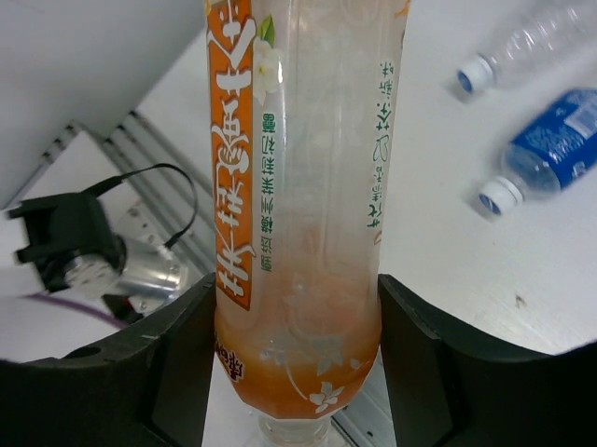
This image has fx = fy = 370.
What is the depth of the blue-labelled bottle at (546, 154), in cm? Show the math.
True size ≈ 5.9 cm
Endpoints: (524, 130), (572, 182)
Size in the image = √((572 − 524)² + (182 − 130)²) = 71 px
Distance from the camera = focal length × true size / size in the image = 370 × 5.9 / 71 = 30.7 cm
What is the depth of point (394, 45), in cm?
9.9
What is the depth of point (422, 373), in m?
0.088
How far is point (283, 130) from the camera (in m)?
0.097
